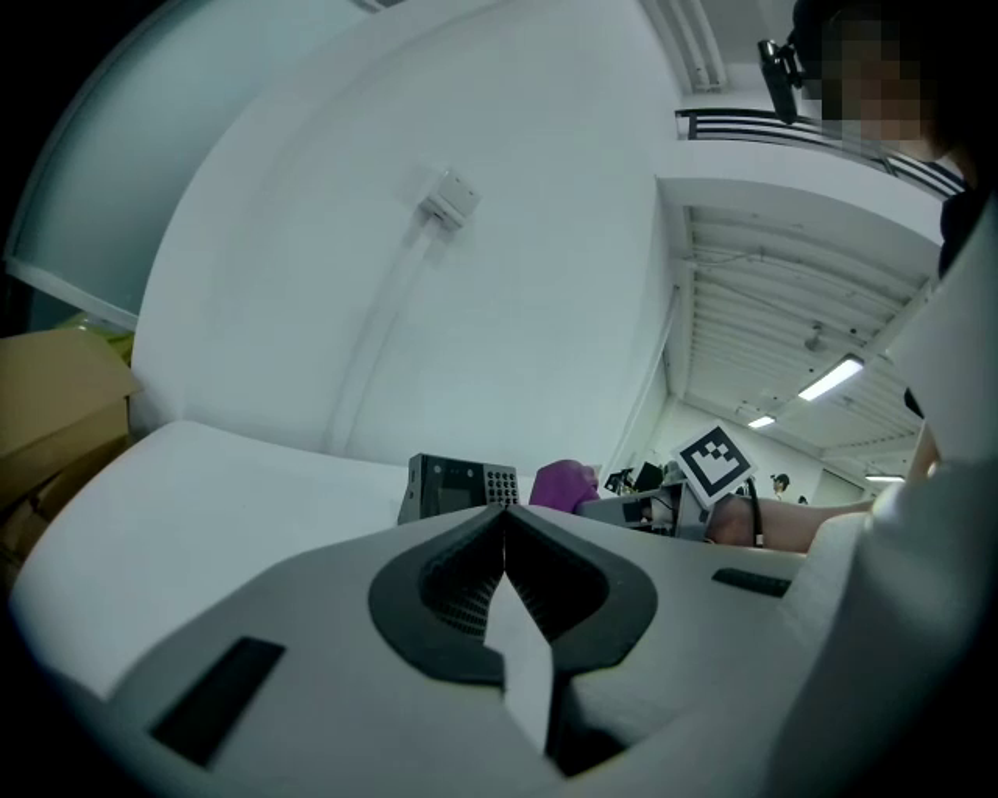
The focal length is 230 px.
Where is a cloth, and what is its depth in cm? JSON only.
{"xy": [560, 483], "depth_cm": 27.2}
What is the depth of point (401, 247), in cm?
34.8
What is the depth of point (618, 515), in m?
0.22
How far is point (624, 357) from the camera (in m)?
1.29
